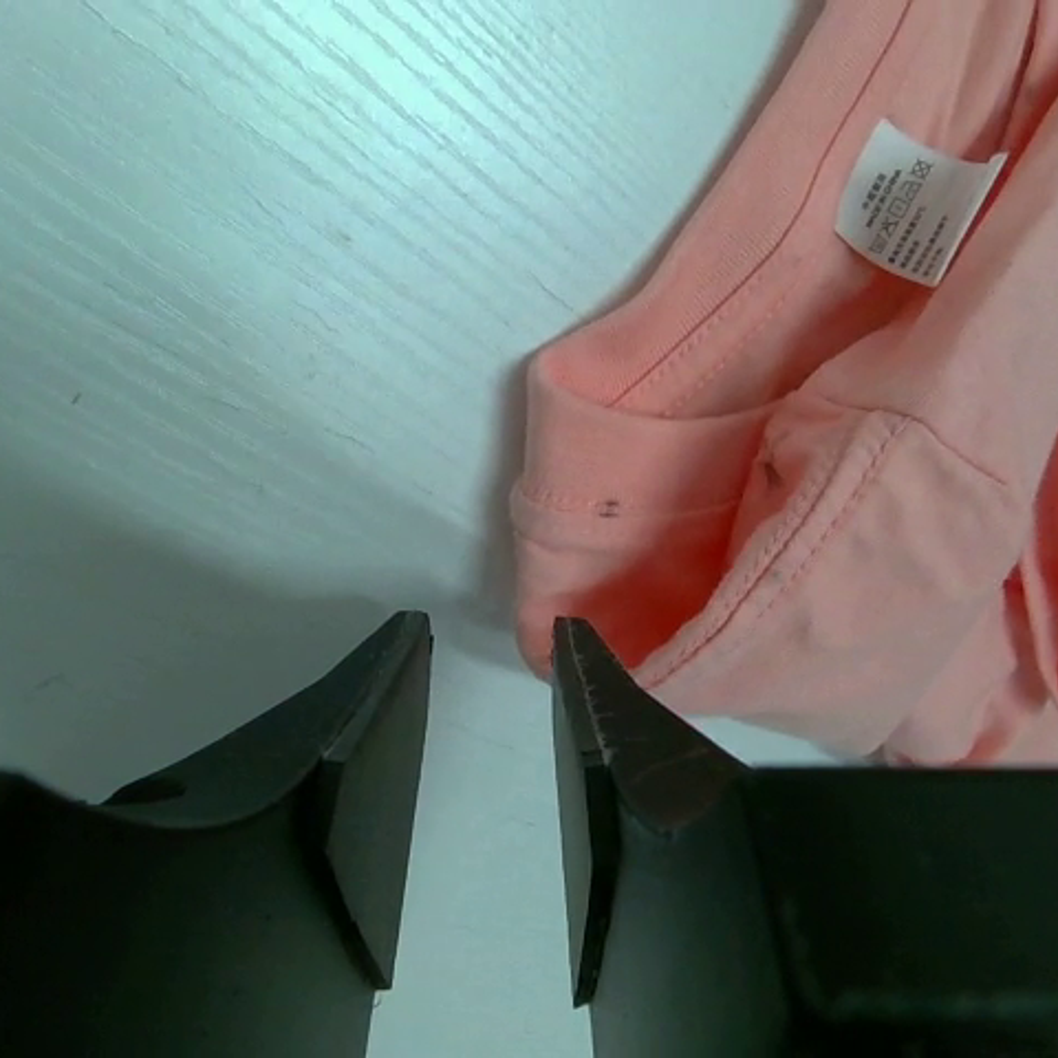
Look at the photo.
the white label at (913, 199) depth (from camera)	0.179 m
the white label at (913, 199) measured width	0.026 m
